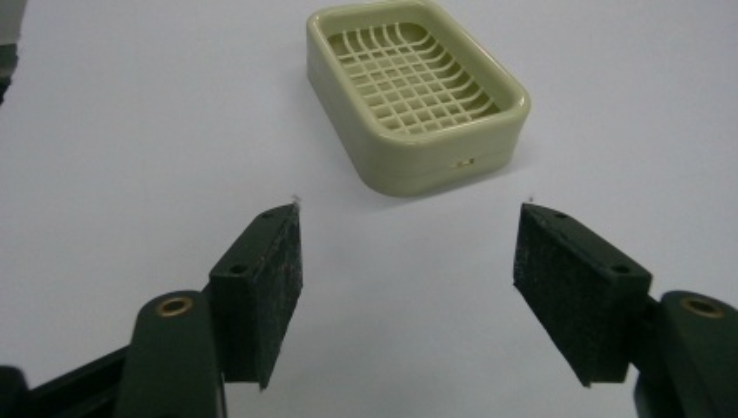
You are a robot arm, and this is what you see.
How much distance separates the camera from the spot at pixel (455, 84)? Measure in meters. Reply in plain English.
The spot at pixel (455, 84) appears at a camera distance of 0.213 meters.
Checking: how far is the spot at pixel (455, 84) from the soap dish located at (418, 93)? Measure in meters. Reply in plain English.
Between the spot at pixel (455, 84) and the soap dish located at (418, 93), the distance is 0.023 meters.
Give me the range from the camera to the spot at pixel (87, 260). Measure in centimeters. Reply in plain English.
The depth of the spot at pixel (87, 260) is 15.3 centimeters.
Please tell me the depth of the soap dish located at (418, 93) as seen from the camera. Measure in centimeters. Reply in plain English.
Measured from the camera, the soap dish located at (418, 93) is 20.9 centimeters away.
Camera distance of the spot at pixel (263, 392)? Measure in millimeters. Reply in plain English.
From where the picture was taken, the spot at pixel (263, 392) is about 127 millimeters away.
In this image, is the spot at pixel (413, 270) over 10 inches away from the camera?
no
